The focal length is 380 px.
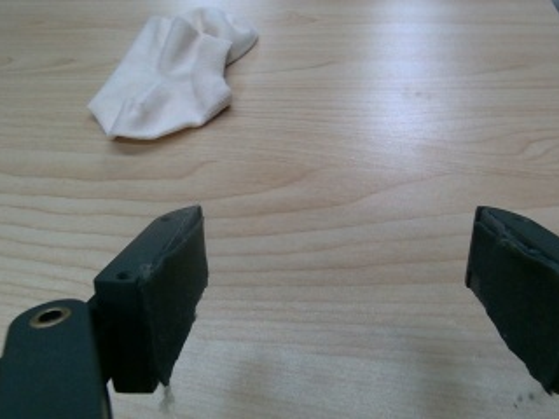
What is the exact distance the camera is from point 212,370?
12.1 centimetres

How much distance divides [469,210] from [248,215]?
0.09m

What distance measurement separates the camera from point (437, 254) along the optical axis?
137 mm

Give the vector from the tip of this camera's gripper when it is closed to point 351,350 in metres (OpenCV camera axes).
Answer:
(0.006, 0.038, 0.007)

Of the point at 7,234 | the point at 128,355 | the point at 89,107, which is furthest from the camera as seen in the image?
the point at 89,107

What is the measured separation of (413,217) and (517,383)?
0.07 metres

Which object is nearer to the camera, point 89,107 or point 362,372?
point 362,372

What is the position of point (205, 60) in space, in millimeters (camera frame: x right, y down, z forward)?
(-45, -91, 235)

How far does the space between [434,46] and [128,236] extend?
21.2cm

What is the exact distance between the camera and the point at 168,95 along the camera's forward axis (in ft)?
0.73

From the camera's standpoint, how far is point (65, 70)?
268 mm

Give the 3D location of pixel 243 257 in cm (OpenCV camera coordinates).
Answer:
(-1.3, 1.8, 14.7)

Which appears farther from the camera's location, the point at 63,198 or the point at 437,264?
the point at 63,198

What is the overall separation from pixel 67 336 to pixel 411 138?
0.16 metres

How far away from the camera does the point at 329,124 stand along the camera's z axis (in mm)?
195

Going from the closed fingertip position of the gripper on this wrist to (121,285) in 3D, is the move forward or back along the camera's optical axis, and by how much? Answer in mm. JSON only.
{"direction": "back", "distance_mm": 45}

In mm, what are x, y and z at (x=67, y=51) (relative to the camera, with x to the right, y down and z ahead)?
(-154, -116, 287)

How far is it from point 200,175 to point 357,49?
0.455ft

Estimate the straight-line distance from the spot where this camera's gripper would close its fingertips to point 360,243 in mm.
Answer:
37

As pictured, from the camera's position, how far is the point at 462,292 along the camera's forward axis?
126 millimetres

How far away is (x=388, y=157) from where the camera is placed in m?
0.17

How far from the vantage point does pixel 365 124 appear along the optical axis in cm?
19.2

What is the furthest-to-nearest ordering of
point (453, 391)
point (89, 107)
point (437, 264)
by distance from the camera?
1. point (89, 107)
2. point (437, 264)
3. point (453, 391)

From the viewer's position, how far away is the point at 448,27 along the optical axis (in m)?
0.25

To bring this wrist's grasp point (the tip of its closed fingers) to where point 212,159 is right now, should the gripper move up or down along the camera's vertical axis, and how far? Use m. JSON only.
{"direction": "up", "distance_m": 0.031}

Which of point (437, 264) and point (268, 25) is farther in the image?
point (268, 25)
